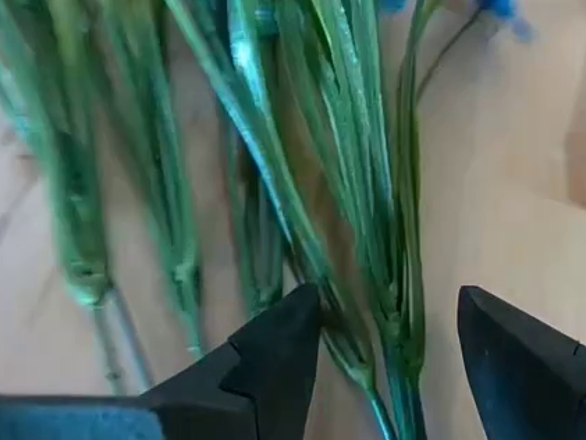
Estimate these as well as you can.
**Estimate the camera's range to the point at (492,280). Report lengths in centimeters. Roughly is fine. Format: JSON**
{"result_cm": 12}

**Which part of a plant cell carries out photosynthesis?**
The chloroplast

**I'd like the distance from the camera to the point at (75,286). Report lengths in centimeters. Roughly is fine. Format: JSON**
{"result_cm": 10}

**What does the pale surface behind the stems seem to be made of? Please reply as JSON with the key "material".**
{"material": "wood"}

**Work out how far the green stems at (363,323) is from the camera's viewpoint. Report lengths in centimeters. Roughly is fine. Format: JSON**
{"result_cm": 11}

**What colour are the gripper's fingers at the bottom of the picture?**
The gripper's fingers are black.

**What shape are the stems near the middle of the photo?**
They are long, thin and mostly straight, fanning out from narrow joints.

